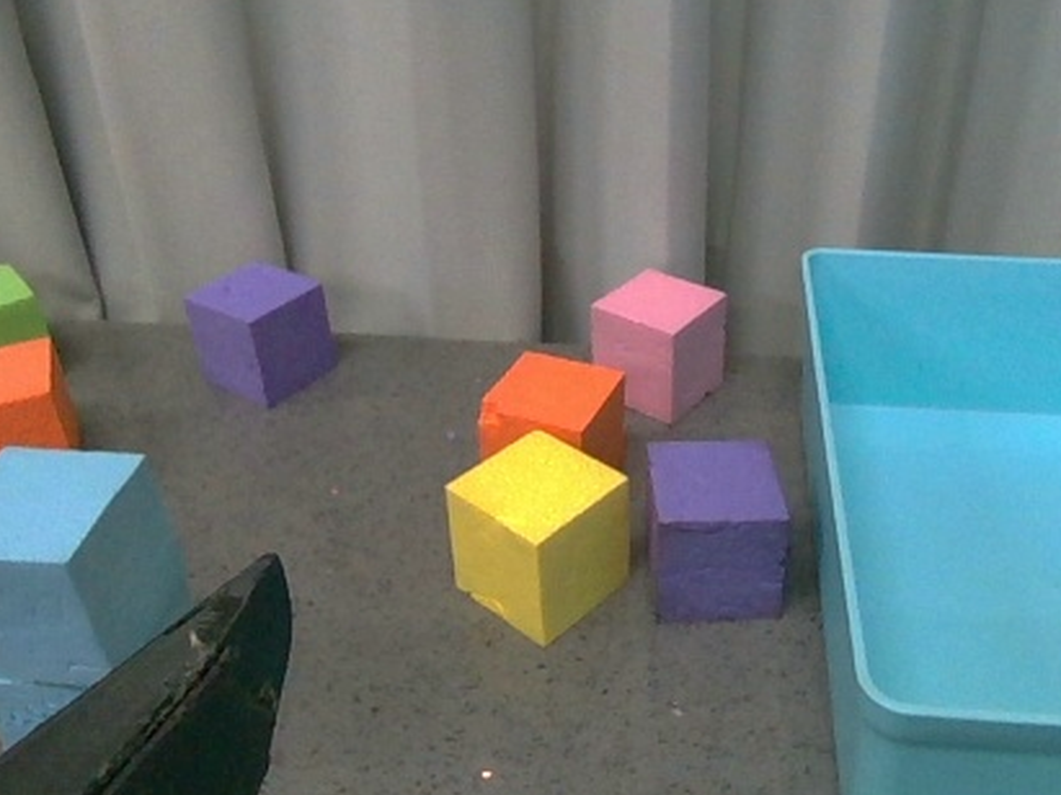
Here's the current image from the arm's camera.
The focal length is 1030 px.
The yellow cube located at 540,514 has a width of 91 mm.
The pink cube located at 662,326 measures 82 mm across.
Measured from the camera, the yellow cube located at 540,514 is 446 mm away.
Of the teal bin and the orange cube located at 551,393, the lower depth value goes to the orange cube.
